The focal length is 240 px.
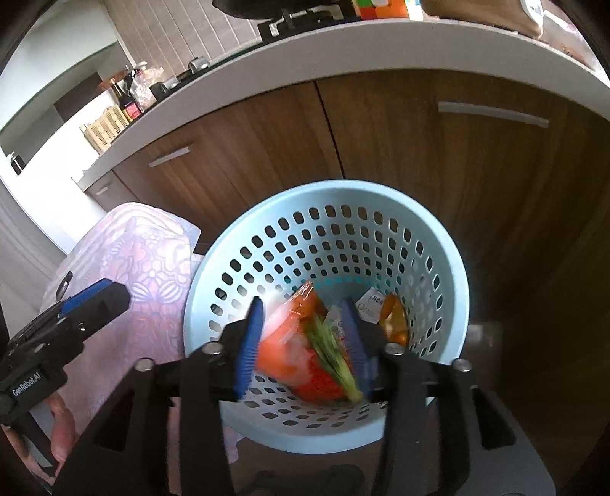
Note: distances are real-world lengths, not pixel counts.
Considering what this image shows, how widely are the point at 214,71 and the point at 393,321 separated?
0.401m

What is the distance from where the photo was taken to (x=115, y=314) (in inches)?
4.03

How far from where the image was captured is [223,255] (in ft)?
0.880

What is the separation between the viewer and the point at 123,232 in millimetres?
286

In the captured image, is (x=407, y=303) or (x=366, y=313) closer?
(x=407, y=303)

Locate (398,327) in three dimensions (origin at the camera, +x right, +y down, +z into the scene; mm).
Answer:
(134, 113, 304)

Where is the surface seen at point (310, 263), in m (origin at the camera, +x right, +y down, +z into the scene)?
(0.009, 0.022, 0.358)

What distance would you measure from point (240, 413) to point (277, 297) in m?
0.214

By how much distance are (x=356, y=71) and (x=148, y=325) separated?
0.326 m

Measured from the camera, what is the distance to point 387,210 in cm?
23.7

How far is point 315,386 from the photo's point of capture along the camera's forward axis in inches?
9.96

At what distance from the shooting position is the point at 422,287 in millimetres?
233

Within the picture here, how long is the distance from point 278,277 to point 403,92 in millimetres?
293

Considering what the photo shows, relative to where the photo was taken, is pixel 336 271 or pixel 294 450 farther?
pixel 336 271

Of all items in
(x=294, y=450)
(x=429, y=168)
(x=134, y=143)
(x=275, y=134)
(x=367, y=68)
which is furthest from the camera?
(x=134, y=143)

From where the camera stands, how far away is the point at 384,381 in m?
0.068

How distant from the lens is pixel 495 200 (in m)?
0.240
